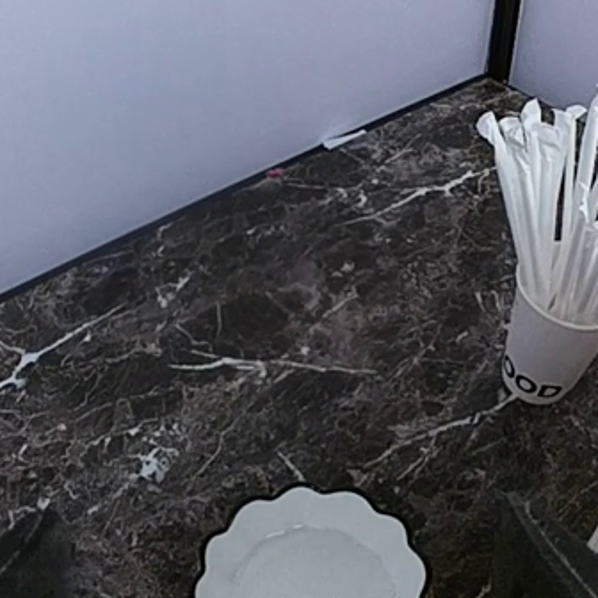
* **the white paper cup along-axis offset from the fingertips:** 0.259 m
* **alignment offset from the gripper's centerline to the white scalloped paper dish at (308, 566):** Right by 0.022 m, down by 0.256 m
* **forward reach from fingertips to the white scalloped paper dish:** 0.166 m
